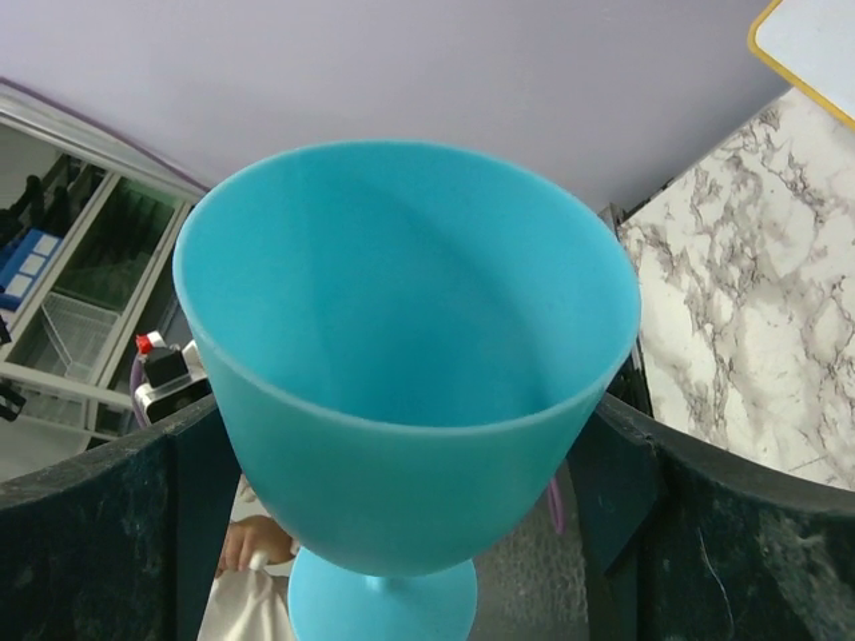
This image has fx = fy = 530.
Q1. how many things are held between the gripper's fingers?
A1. there is one thing held between them.

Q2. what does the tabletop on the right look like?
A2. it has a white marble pattern with grey veins.

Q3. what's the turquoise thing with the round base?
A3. it's a plastic goblet, or stemmed cup.

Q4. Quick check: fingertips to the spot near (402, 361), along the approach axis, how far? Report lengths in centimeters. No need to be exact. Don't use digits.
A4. one centimetre

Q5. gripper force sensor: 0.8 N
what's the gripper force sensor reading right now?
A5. 0.8 N

